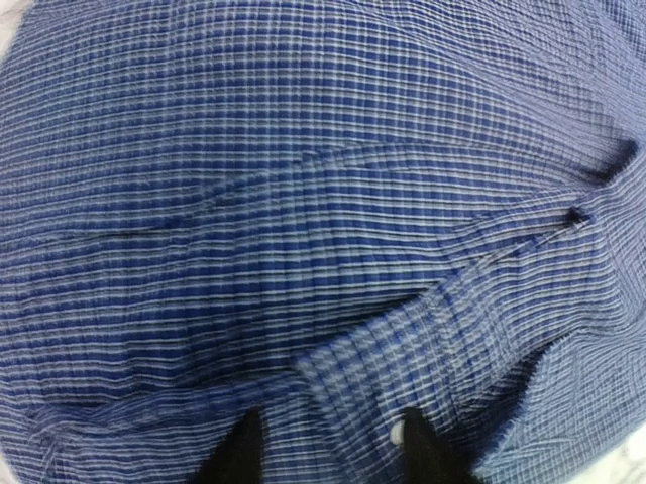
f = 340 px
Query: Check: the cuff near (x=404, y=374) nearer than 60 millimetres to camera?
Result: no
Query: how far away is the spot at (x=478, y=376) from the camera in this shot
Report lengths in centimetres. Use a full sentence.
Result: In camera coordinates, the spot at (x=478, y=376) has a depth of 14.2 centimetres.
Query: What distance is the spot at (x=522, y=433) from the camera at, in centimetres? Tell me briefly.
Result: The spot at (x=522, y=433) is at a depth of 14.3 centimetres.
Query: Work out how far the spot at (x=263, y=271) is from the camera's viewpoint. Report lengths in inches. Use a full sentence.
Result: The range from the camera to the spot at (x=263, y=271) is 4.8 inches.
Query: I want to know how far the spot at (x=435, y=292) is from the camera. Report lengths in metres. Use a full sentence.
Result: The spot at (x=435, y=292) lies at roughly 0.138 metres from the camera.
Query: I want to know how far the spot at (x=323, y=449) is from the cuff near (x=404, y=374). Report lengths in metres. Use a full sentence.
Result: A straight line from the spot at (x=323, y=449) to the cuff near (x=404, y=374) would be 0.046 metres long.
